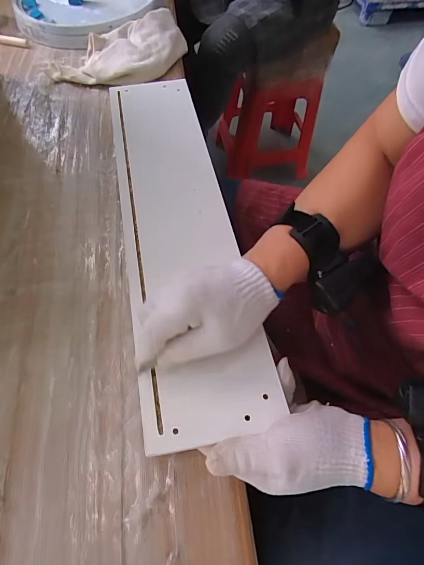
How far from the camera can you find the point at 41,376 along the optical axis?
34.5 cm

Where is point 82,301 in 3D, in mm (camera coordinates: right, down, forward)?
(-152, 22, 389)

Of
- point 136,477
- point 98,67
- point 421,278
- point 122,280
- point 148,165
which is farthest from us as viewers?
point 98,67

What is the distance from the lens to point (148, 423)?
0.981 feet

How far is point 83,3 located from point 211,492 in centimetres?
94.3

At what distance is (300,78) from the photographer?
135.3 centimetres

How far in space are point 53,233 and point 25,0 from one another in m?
0.644

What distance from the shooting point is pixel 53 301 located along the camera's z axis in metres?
0.387

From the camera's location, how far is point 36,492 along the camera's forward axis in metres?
0.292

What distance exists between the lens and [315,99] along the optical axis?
1470 mm

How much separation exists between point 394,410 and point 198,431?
233 mm

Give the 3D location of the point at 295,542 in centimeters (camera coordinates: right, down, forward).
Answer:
(7.6, 24.3, 33.0)

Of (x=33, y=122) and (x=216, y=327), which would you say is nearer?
(x=216, y=327)

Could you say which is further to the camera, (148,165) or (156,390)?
(148,165)

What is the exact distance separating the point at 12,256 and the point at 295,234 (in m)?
0.339

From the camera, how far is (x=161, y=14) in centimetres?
65.8

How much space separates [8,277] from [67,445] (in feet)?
0.702

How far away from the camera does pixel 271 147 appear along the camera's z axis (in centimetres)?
208.2

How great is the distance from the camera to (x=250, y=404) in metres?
0.315

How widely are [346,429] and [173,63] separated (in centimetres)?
65.7

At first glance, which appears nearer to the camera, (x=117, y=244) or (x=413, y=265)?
(x=413, y=265)

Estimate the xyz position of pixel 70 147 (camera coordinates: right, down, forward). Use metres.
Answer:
(-0.221, -0.209, 0.520)

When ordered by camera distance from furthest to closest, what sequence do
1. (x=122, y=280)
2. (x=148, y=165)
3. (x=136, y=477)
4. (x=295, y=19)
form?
(x=295, y=19) → (x=148, y=165) → (x=122, y=280) → (x=136, y=477)
